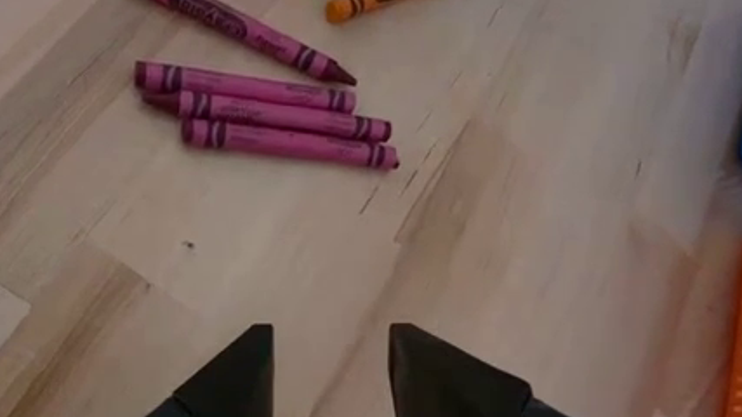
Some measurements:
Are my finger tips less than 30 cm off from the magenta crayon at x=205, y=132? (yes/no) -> Yes
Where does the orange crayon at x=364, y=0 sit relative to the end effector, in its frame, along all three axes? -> 2 cm to the right; 7 cm up; 15 cm forward
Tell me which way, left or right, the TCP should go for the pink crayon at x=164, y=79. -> Left
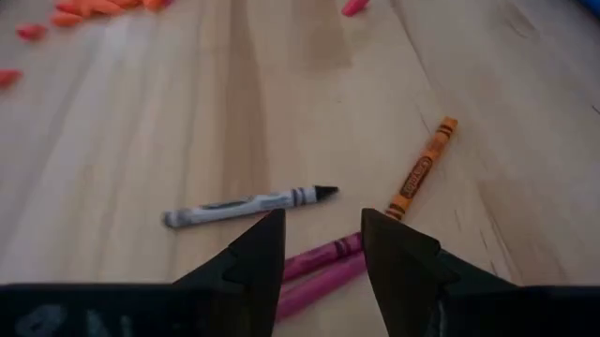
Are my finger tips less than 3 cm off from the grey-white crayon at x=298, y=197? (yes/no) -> No
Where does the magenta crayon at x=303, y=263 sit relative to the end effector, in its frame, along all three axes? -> 1 cm to the left; 4 cm down; 2 cm forward
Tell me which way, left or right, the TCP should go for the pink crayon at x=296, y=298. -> Left
